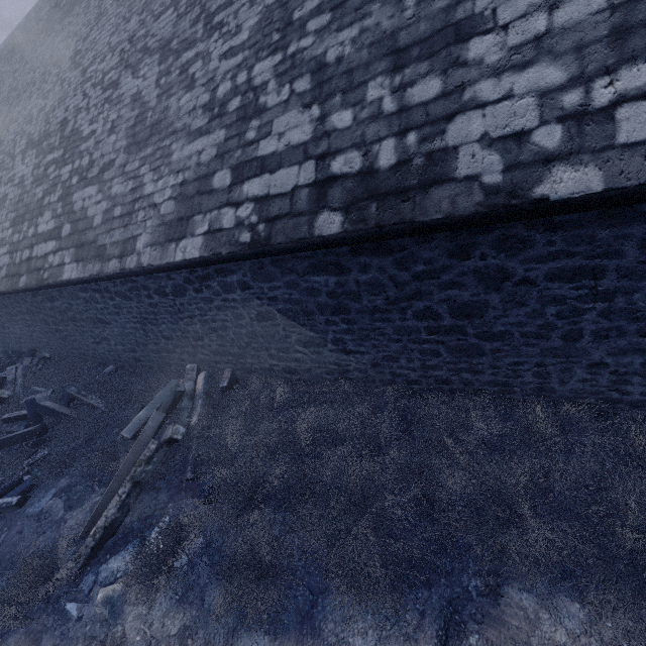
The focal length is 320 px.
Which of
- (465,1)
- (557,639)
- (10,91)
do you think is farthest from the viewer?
(10,91)

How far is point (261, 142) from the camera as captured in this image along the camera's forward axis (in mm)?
4086

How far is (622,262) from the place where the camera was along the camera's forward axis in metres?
2.68

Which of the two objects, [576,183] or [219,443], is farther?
[219,443]

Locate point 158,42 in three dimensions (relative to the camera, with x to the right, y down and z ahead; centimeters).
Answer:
(-310, -529, 611)

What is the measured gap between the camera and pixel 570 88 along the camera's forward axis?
8.13ft

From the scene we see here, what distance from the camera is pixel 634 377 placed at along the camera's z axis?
327 cm

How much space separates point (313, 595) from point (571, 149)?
4664mm

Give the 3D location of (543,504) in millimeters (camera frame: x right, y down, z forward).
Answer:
(2119, 1741, 3104)

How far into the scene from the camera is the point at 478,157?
2.74 m

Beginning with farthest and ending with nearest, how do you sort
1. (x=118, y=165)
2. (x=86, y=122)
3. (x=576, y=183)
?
(x=86, y=122) → (x=118, y=165) → (x=576, y=183)

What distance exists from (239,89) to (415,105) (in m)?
2.75

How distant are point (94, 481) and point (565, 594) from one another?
6642 millimetres

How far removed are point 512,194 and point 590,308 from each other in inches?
55.3

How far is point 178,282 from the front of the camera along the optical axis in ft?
17.2

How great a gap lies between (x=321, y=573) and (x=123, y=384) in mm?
6364

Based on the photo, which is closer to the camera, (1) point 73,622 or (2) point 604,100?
(2) point 604,100

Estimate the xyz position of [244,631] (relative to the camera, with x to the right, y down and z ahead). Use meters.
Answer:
(-0.80, 3.14, 3.29)

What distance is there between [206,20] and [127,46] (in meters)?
2.67

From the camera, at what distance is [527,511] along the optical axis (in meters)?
3.10

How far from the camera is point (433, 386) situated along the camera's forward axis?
4.48 metres

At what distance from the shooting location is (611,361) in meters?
3.26

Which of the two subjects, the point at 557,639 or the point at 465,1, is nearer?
the point at 557,639
